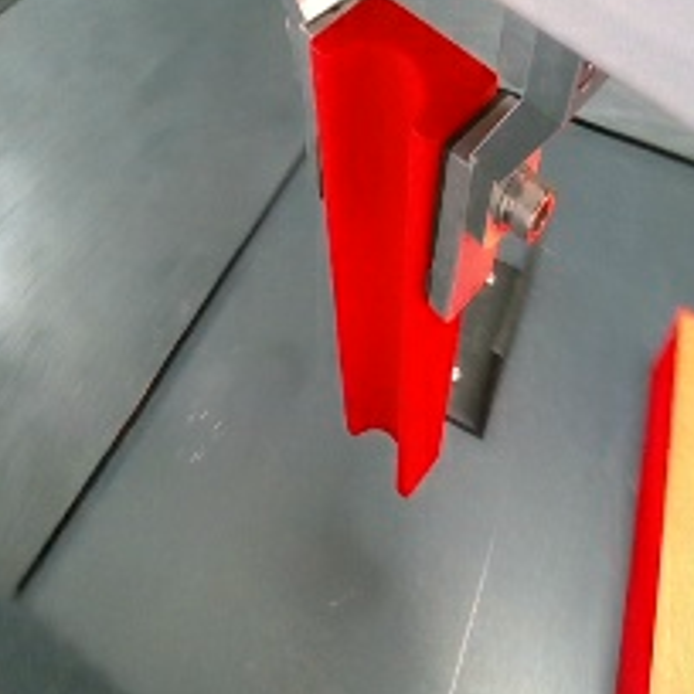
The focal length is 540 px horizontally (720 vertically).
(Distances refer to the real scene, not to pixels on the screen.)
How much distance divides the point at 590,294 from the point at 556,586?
0.599ft

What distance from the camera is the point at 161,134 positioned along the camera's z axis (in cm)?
41.7

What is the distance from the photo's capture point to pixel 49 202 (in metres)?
0.363

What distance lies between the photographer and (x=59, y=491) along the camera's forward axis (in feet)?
1.130

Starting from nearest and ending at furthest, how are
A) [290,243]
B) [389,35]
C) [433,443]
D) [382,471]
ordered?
[389,35] < [433,443] < [382,471] < [290,243]

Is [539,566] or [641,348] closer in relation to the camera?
[539,566]

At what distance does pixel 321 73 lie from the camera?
13.1 cm

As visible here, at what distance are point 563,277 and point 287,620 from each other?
0.286 m

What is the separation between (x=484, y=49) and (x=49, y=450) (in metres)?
0.469

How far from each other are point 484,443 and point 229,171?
0.870ft

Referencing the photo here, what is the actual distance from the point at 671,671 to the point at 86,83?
45.4 cm

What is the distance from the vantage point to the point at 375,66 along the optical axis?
0.419 ft

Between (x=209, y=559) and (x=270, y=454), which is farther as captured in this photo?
(x=270, y=454)

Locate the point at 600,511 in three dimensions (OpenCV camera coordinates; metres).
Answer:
(0.162, 0.079, 0.337)

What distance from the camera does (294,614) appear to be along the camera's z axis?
32.0 centimetres

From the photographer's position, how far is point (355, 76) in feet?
0.427

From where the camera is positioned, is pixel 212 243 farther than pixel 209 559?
Yes

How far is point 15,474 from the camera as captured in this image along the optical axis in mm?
332

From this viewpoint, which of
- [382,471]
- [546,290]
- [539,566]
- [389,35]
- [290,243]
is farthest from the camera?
[290,243]

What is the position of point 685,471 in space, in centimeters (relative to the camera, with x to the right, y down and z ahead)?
(19.0, 5.2, 29.2)

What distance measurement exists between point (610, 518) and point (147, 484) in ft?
0.994

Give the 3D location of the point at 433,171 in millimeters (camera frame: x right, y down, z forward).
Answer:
(20, -30, 120)

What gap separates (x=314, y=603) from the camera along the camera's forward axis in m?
0.322
